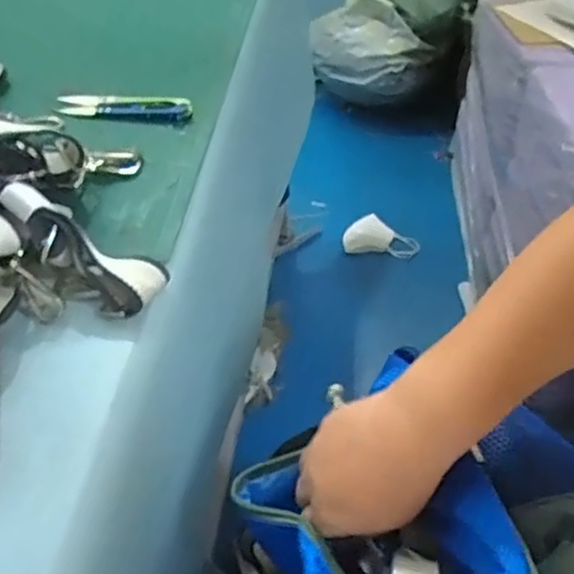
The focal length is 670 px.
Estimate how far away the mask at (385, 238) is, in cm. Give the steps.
Endpoints: (341, 239), (419, 245)
Actual size ≈ 17.6 cm
Size in pixels = sqrt((419 - 341)^2 + (245 - 239)^2) = 78 px
Depth = focal length * actual size / size in pixels = 670 * 17.6 / 78 = 151.2 cm
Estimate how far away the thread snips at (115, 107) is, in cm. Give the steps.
Endpoints: (55, 107), (193, 110)
Actual size ≈ 11.9 cm
Size in pixels = sqrt((193 - 55)^2 + (110 - 107)^2) = 138 px
Depth = focal length * actual size / size in pixels = 670 * 11.9 / 138 = 57.8 cm
